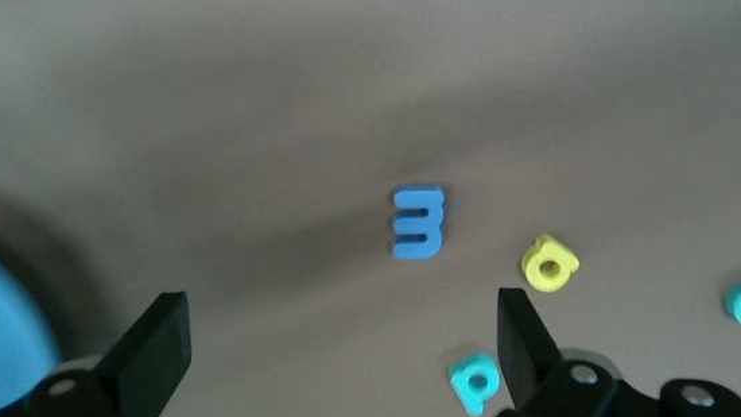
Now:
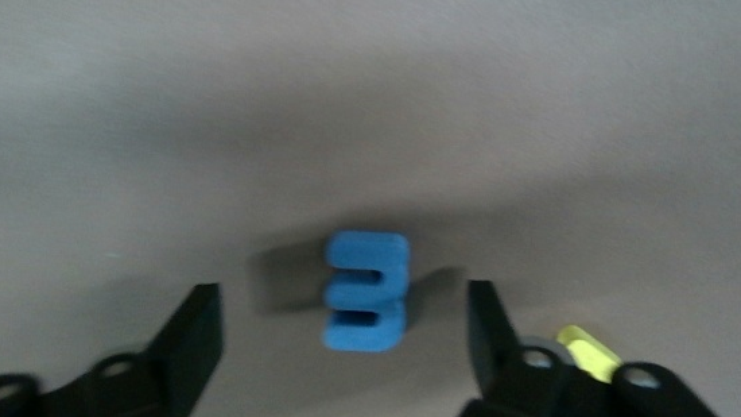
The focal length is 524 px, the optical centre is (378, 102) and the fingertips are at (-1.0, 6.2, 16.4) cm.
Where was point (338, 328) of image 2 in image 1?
[402, 245]
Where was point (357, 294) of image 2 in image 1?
[413, 224]
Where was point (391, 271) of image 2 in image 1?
[434, 209]
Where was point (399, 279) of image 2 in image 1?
[439, 213]
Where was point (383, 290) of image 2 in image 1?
[429, 221]
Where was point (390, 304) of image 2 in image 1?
[433, 228]
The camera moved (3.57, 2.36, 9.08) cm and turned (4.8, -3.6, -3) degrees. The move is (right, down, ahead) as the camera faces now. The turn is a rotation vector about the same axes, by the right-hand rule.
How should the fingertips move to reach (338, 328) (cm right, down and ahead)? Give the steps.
Same point in image 1: (402, 245)
Lens distortion: small
Without the rotation = (402, 245) rotated by (-4.8, 3.6, 3) degrees = (427, 296)
Disparity in x = 427 - 338 = 89 px
Pixels from centre = 427 - 378 = 49 px
Depth = (focal length * move right - pixels from centre * move ahead) / disparity = (524 * 3.57 - 49 * 9.08) / 89 = (1870.68 - 444.92) / 89 = 1425.76 / 89 = 16.0 cm
Right of the camera = (x - centre x) * depth / focal length = (338 - 378) * 16.0 / 524 = -1.2 cm
Down from the camera = (y - centre y) * depth / focal length = (328 - 102) * 16.0 / 524 = 6.9 cm
Offset = (right, down, depth) - fingertips = (-1.2, 6.9, 16.0) - (-1.0, 6.2, 16.4) = (-0.2, 0.7, -0.4) cm
Would the fingertips close on that exact spot? yes
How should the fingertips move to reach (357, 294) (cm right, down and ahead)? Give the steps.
Same point in image 1: (413, 224)
Lens distortion: small
Without the rotation = (413, 224) rotated by (-4.8, 3.6, 3) degrees = (440, 275)
Disparity in x = 440 - 357 = 83 px
Pixels from centre = 440 - 378 = 62 px
Depth = (focal length * move right - pixels from centre * move ahead) / disparity = (524 * 3.57 - 62 * 9.08) / 83 = (1870.68 - 562.96) / 83 = 1307.72 / 83 = 15.8 cm
Right of the camera = (x - centre x) * depth / focal length = (357 - 378) * 15.8 / 524 = -0.6 cm
Down from the camera = (y - centre y) * depth / focal length = (294 - 102) * 15.8 / 524 = 5.8 cm
Offset = (right, down, depth) - fingertips = (-0.6, 5.8, 15.8) - (-1.0, 6.2, 16.4) = (0.4, -0.4, -0.6) cm
Would the fingertips close on that exact spot? yes
